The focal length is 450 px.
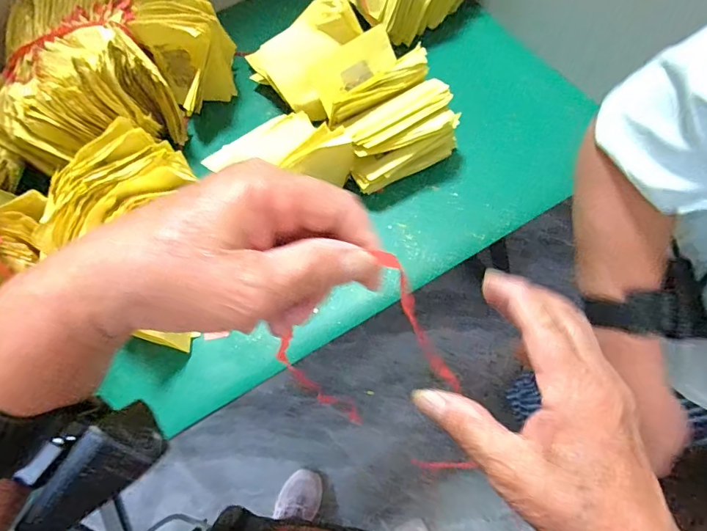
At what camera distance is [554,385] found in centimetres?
21.7

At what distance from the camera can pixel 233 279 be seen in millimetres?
168

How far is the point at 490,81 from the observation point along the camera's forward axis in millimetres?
678

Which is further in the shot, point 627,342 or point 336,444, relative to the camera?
point 336,444

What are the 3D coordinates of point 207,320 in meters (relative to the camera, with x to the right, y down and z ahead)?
(-0.056, 0.021, 0.174)

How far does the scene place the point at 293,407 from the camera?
1191mm

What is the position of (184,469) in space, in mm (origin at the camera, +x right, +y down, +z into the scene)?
(-426, 515, 1142)

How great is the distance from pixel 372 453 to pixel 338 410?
13.7cm

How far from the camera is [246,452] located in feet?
3.82

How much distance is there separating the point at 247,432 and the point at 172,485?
0.22 meters

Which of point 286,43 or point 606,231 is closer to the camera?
point 606,231

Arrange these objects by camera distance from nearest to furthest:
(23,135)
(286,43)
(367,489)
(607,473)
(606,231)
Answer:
(607,473), (606,231), (23,135), (286,43), (367,489)

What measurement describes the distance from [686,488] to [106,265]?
728mm

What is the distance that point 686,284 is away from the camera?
1.220 ft

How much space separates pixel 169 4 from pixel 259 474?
1.04 m

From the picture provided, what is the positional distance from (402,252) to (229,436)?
84.2 centimetres

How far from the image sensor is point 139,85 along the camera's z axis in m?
0.57

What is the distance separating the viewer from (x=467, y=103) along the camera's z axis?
0.66 metres

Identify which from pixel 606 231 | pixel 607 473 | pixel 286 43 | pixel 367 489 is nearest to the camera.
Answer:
pixel 607 473

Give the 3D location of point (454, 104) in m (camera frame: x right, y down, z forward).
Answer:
(0.145, -0.232, 0.653)

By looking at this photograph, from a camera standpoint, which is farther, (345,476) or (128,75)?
(345,476)

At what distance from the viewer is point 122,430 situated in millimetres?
195

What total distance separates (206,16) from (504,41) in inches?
17.92
